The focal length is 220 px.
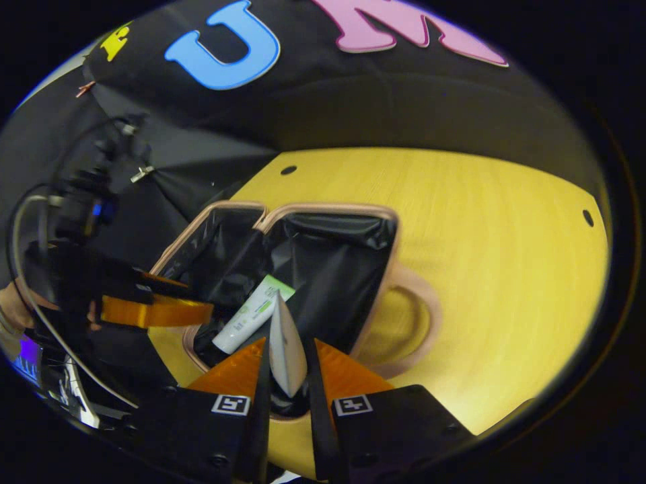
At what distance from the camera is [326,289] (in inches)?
11.12

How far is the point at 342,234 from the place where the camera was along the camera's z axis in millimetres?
315

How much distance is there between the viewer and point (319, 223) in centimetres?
32.6

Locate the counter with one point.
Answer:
(493, 269)

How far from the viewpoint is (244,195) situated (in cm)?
62.0

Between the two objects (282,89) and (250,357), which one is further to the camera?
(282,89)

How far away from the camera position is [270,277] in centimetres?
31.2

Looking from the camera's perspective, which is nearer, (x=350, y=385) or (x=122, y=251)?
(x=350, y=385)

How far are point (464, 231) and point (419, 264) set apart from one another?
110mm

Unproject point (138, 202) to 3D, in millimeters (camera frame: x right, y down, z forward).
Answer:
(-689, -185, 578)

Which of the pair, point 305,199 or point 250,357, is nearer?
point 250,357

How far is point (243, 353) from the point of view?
0.104m

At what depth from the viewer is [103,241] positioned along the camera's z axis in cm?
53.8

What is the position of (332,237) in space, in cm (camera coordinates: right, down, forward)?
(1.4, -0.8, 33.4)

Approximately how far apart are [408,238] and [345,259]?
0.118 m

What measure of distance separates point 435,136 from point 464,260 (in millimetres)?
361

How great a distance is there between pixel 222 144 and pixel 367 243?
667 millimetres

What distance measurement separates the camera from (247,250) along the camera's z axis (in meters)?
0.295
